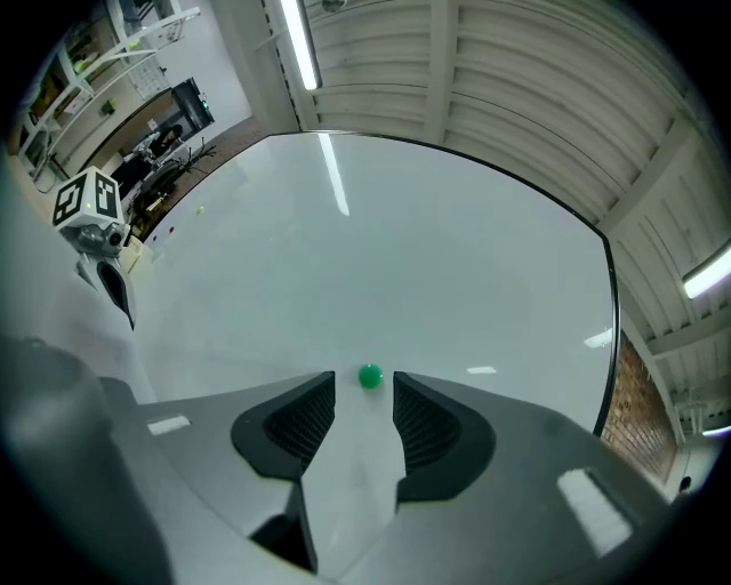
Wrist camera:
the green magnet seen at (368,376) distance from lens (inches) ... 4.7
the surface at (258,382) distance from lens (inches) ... 4.9
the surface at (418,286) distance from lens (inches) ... 5.9
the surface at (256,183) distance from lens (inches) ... 11.6
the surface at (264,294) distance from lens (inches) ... 6.5
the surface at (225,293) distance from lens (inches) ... 6.8
